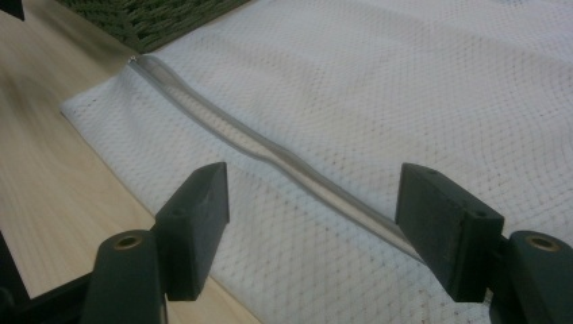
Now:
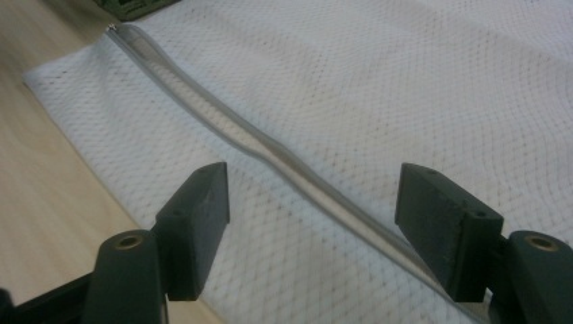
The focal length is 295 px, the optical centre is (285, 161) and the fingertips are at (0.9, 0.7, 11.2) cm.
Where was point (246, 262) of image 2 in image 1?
[259, 250]
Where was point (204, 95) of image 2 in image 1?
[216, 111]
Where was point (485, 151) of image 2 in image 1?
[475, 143]
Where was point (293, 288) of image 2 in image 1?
[301, 270]
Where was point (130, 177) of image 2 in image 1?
[154, 185]
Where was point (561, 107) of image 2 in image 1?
[546, 98]
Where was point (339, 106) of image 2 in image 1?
[337, 112]
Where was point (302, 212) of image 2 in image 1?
[306, 206]
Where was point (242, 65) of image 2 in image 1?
[248, 83]
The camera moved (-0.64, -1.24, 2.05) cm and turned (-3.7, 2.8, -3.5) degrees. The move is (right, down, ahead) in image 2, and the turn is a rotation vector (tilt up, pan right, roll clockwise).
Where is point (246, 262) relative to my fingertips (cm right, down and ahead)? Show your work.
Same point in image 1: (259, 250)
Lens distortion: small
Corrected for the turn = (259, 250) rotated by (3.7, -2.8, 3.5) degrees = (240, 228)
Shift in y = 228 - 262 = -34 px
Pixels from centre = 228 - 161 = 67 px
Depth = (focal length * move down - pixels from centre * move ahead) / shift = (295 * (-1.24) - 67 * 2.05) / (-34) = (-365.8 - 137.35) / (-34) = -503.15 / (-34) = 14.8 cm
Right of the camera = (x - centre x) * depth / focal length = (246 - 285) * 14.8 / 295 = -2.0 cm
Down from the camera = (y - centre y) * depth / focal length = (262 - 161) * 14.8 / 295 = 5.1 cm
Offset = (right, down, depth) - fingertips = (-2.0, 5.1, 14.8) - (0.9, 0.7, 11.2) = (-2.9, 4.4, 3.6) cm
Is that point where the fingertips would close? no
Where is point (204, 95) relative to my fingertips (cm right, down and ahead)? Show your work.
Same point in image 1: (216, 111)
Lens distortion: small
Corrected for the turn = (216, 111) rotated by (3.7, -2.8, 3.5) degrees = (203, 86)
Shift in y = 86 - 95 = -9 px, too small to triangulate
Depth: about 21.9 cm
Right of the camera = (x - centre x) * depth / focal length = (204 - 285) * 21.9 / 295 = -6.0 cm
Down from the camera = (y - centre y) * depth / focal length = (95 - 161) * 21.9 / 295 = -4.9 cm
Offset = (right, down, depth) - fingertips = (-6.0, -4.9, 21.9) - (0.9, 0.7, 11.2) = (-6.9, -5.6, 10.7) cm
Is that point where the fingertips would close? no
